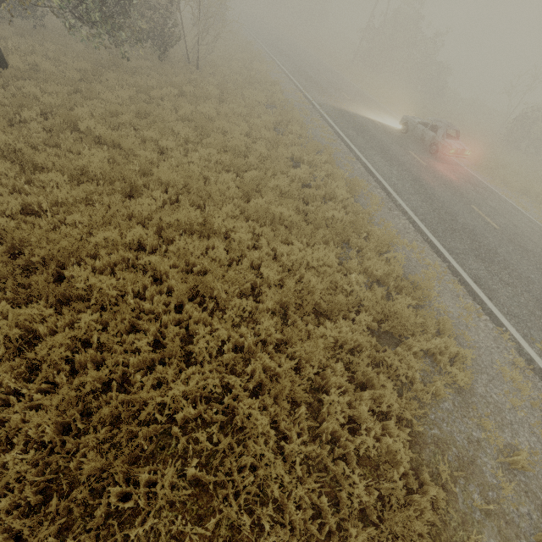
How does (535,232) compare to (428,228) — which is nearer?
(428,228)

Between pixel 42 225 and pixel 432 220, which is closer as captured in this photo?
pixel 42 225

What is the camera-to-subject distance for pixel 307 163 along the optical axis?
10.9 m

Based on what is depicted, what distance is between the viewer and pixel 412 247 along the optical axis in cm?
849

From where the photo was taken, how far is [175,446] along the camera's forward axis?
152 inches

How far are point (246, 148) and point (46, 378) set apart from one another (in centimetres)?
1007

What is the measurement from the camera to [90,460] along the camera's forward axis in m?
3.12

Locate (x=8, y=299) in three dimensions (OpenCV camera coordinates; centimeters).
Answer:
(-437, 47, 452)

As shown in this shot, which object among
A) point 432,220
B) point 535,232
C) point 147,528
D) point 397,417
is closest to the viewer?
point 147,528

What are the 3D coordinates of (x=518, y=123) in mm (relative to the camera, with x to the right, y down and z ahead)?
(18524, -11051, 20266)

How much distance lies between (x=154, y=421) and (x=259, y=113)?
14.3 m

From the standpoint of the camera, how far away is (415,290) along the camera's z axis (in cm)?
675

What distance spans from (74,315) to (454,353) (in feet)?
23.7

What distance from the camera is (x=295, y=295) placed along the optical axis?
5.86 meters

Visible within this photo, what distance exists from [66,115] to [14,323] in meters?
7.38

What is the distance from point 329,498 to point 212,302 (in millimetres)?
3566

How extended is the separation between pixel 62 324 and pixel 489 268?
10.9 metres

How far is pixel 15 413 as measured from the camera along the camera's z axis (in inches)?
140

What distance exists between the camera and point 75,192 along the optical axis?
20.1 ft

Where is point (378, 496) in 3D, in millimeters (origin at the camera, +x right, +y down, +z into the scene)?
(1587, 3344, 4016)

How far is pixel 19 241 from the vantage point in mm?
5094

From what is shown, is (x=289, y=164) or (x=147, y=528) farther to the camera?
(x=289, y=164)

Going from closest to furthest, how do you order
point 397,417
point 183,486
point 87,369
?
point 183,486 < point 87,369 < point 397,417
